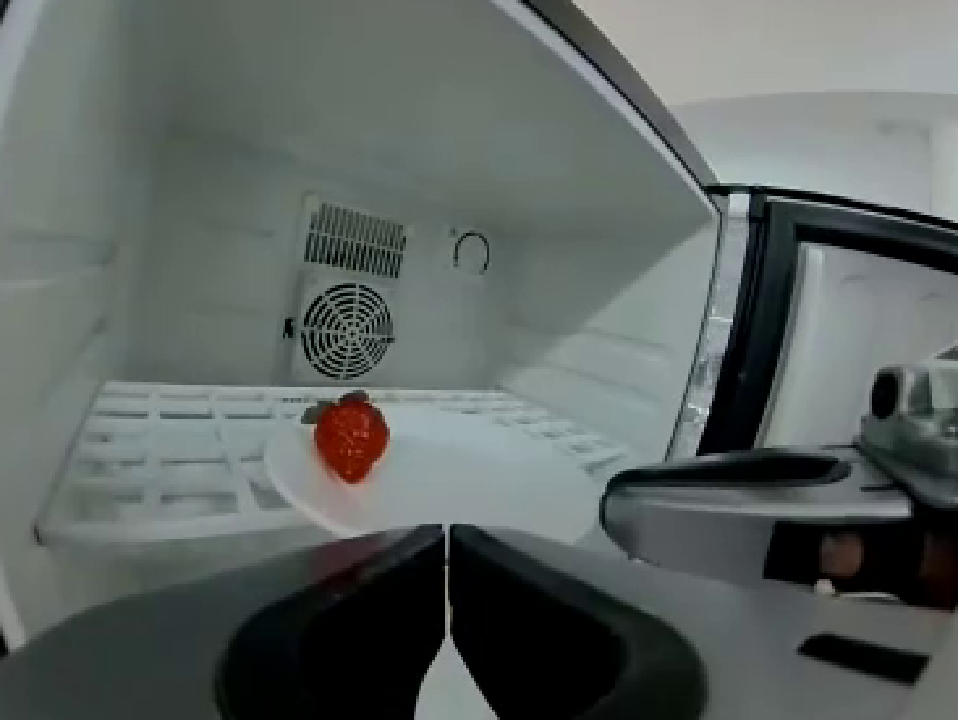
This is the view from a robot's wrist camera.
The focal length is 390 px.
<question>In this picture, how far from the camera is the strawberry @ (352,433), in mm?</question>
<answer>Depth: 163 mm.</answer>
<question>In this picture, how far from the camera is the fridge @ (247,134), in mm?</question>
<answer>Depth: 238 mm.</answer>
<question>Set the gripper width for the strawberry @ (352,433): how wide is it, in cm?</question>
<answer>Probably around 3.1 cm.</answer>
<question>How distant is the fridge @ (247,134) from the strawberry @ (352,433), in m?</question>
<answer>~0.218 m</answer>
